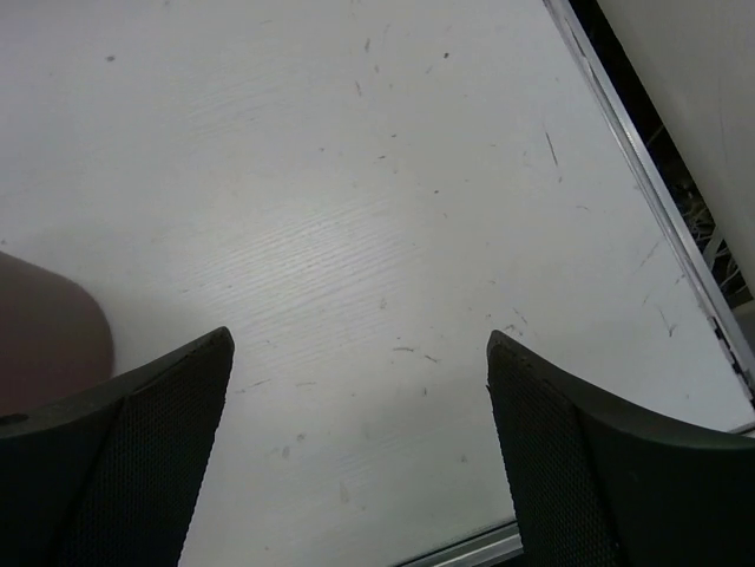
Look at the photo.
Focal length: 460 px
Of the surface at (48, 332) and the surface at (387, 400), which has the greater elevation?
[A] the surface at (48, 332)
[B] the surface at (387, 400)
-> [A]
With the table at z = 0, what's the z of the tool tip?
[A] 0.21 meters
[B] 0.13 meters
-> [A]
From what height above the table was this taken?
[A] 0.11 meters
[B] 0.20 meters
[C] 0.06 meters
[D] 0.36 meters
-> [D]
